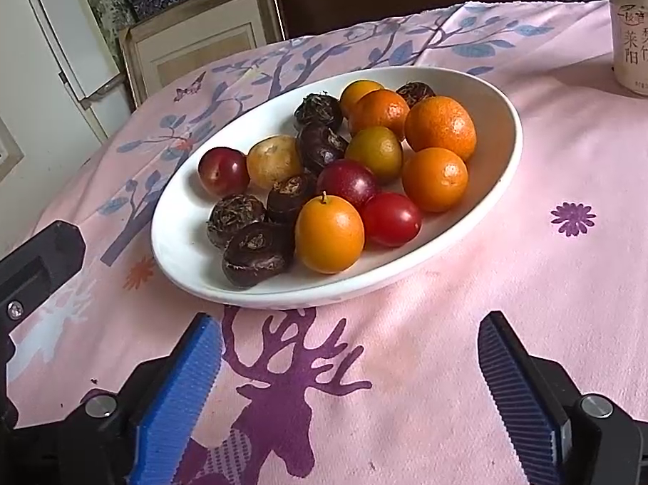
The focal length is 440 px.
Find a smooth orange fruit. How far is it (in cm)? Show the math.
Location: (329, 233)
Edge pixels: (294, 235), (364, 235)
Span in pixels = 364 - 294 = 70 px
Physical span ≈ 3.5 cm
Depth = focal length × physical span / span in pixels = 440 × 3.5 / 70 = 22.0 cm
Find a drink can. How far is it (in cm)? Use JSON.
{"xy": [646, 34], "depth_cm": 25.0}
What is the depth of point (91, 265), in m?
0.34
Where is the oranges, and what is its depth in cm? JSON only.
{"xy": [438, 127], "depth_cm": 25.3}
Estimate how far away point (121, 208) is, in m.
0.40
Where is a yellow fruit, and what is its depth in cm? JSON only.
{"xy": [274, 161], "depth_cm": 30.0}
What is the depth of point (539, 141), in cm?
28.3
